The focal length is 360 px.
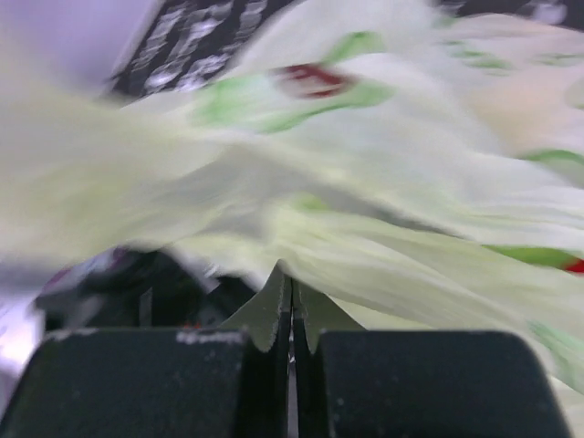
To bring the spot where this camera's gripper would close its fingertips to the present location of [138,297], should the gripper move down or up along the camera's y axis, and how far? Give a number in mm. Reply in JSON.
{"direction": "down", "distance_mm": 44}

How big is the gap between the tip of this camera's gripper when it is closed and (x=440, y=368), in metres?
0.119

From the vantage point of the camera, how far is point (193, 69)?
38.5 cm

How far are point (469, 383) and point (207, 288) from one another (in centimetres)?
37.0

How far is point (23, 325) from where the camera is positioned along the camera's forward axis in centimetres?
26.8

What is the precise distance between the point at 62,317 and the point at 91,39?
0.352 m

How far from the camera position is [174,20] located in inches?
15.49

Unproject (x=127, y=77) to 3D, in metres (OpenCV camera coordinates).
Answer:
(-0.198, -0.172, 0.417)

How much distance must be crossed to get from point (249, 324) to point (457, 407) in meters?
0.059

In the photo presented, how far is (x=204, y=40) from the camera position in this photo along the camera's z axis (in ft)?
1.246

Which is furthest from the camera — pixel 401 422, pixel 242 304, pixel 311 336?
pixel 242 304

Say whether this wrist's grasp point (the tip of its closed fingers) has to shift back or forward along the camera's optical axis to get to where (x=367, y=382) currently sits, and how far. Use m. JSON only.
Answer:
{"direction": "back", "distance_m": 0.118}

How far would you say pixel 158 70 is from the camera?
40.1cm

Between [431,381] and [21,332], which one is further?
[21,332]

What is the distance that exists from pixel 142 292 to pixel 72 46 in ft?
1.072

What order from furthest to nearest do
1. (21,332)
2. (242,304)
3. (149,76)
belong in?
(149,76), (242,304), (21,332)

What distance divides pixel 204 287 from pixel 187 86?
219 millimetres

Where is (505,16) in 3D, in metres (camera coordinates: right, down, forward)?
(0.167, -0.164, 0.281)

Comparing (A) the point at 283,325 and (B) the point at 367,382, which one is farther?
(A) the point at 283,325

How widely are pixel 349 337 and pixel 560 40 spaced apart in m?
0.332

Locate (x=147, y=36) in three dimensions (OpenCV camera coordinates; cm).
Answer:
(-17.1, -21.5, 40.7)

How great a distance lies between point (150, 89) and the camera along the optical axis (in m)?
0.405

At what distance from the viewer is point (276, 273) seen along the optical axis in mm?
126

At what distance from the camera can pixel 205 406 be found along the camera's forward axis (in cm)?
3.0

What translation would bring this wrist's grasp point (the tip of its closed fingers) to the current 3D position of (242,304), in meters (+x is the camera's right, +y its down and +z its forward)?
(-0.053, 0.064, 0.217)

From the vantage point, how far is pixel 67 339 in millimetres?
34

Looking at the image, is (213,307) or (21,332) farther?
(213,307)
